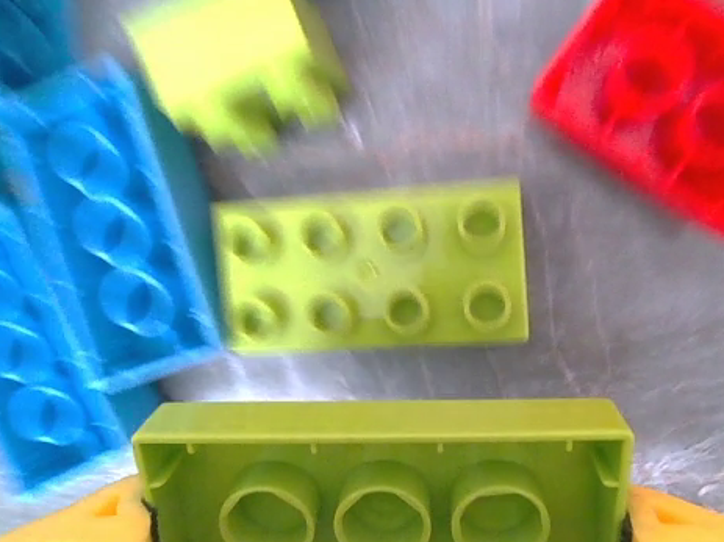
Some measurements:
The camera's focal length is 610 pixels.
Operator: What is the Euclidean distance between the spot at (x=77, y=203) and the spot at (x=329, y=188)? Answer in mm. No need to be exact. Spell it out.
Robot: fifty-six millimetres
Operator: What is the depth value of the spot at (x=646, y=206)? Answer in mm. No need to be exact. Spell it out.
Robot: one hundred thirty-one millimetres
Operator: In this picture, how far from the camera is the spot at (x=77, y=203)? Answer in mm. No need to be exact. Spell it out.
Robot: one hundred forty-one millimetres
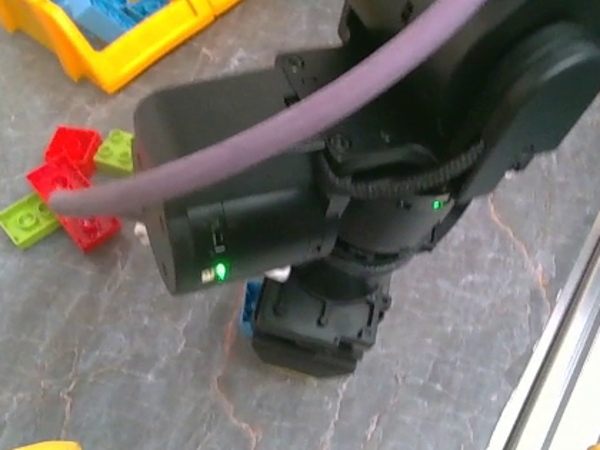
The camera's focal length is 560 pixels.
Operator: What is the Euclidean distance between the spot at (x=85, y=422) and the spot at (x=269, y=193)? Answer in mm. No need to be exact. Spell it out.
Robot: two hundred forty-four millimetres
Operator: What is the depth value of the spot at (x=419, y=373)? Answer in mm. No need to be exact. Spell it out.
Robot: three hundred sixty-two millimetres
Operator: In this picture, how far from the camera is the spot at (x=482, y=72)? Answer in mm. No need to be exact. Spell it out.
Robot: one hundred fifty millimetres
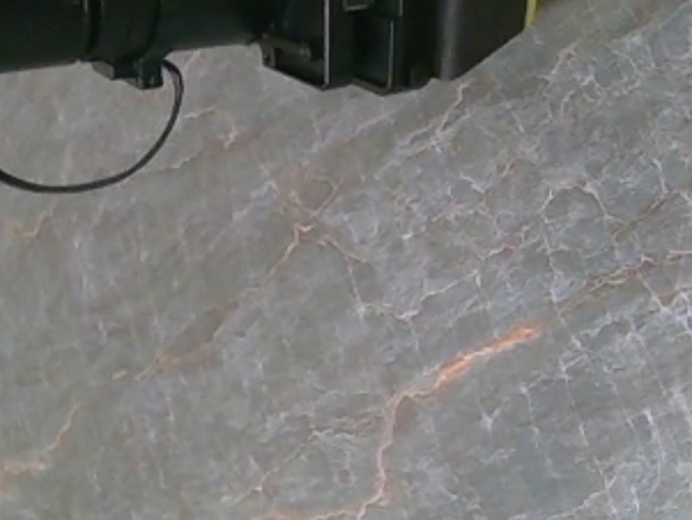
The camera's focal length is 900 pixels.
Operator: What is the Euclidean distance between the spot at (x=178, y=433) and the spot at (x=152, y=396)? Answer in mm. No need to be exact. Spell it out.
Robot: twenty-nine millimetres
Operator: What is the depth value of the spot at (x=152, y=396)? Answer in mm. No need to be exact. Spell it out.
Robot: four hundred ninety-five millimetres
Operator: In this picture, how far from the camera is the spot at (x=182, y=224)? Answer in mm. No need to be exact. Spell it out.
Robot: four hundred seventy-seven millimetres
